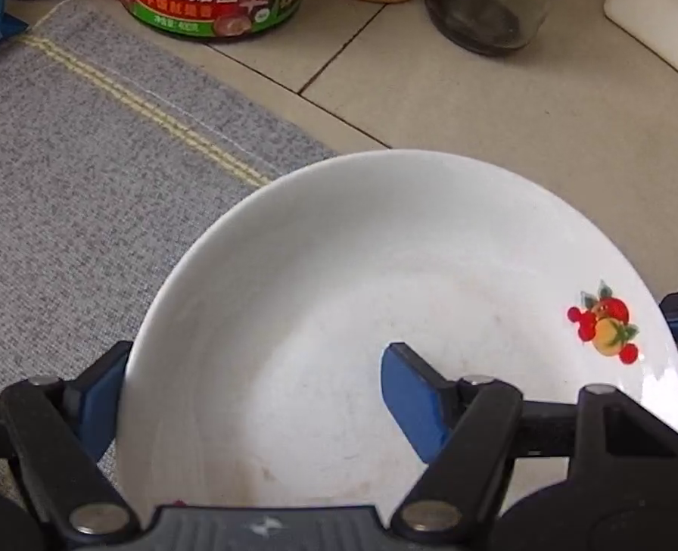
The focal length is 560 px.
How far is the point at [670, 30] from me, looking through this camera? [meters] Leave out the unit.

0.308

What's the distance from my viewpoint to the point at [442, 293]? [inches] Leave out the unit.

7.2

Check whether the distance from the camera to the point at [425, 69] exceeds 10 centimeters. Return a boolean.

True

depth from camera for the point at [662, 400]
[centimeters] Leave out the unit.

16.3

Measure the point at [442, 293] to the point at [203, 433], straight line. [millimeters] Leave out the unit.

86

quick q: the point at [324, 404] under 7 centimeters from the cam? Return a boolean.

False

